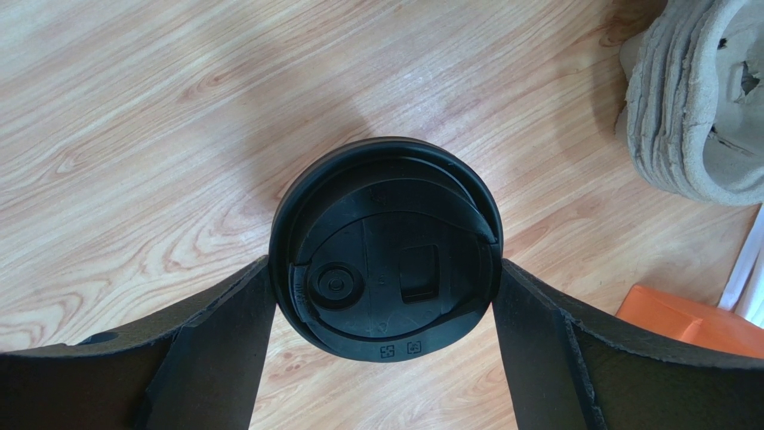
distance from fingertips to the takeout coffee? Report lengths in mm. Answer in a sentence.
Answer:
From the fingertips, the distance to the takeout coffee comes to 27 mm.
